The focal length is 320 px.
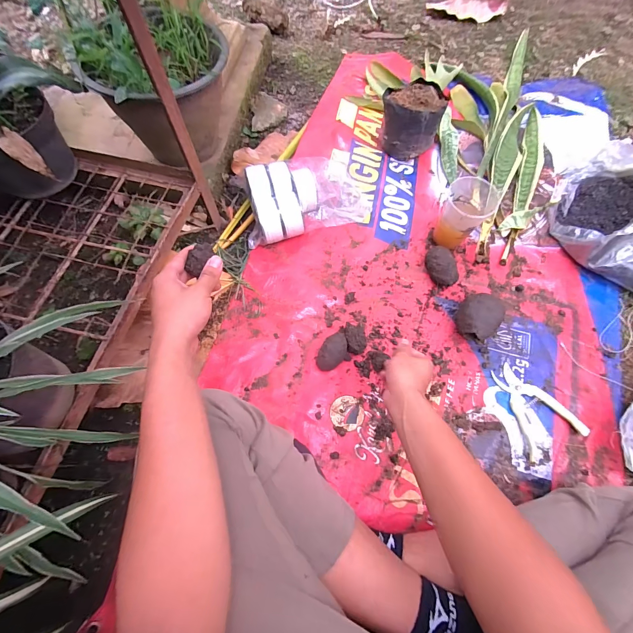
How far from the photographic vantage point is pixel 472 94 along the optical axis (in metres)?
0.921

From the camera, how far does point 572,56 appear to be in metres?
1.059

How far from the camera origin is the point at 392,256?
2.260 feet

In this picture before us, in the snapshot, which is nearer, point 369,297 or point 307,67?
point 369,297

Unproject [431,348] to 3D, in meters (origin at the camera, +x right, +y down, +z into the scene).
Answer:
(0.216, 0.061, 0.612)

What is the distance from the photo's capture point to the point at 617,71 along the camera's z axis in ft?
3.262

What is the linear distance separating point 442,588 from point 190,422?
1.238ft

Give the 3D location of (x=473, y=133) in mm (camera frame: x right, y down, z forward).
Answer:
(414, -483, 859)

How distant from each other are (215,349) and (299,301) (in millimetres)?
186

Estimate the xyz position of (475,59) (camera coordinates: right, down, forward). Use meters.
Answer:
(0.519, -0.837, 1.059)

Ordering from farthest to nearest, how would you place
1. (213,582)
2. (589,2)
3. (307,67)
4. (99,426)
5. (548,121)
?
1. (589,2)
2. (307,67)
3. (548,121)
4. (99,426)
5. (213,582)

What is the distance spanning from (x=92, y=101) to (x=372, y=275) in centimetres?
79.5

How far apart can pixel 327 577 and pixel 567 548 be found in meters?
0.294

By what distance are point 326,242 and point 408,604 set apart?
0.599 meters

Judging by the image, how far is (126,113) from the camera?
0.552 m

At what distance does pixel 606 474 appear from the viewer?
532 millimetres

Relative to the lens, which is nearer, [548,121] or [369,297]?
[369,297]

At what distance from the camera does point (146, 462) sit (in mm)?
299

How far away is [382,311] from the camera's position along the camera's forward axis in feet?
2.114

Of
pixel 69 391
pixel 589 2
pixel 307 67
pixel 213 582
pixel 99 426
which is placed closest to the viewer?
pixel 213 582

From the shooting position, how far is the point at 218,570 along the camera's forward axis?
0.285 meters

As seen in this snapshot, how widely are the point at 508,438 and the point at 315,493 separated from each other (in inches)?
14.19

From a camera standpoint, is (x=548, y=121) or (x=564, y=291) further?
(x=548, y=121)
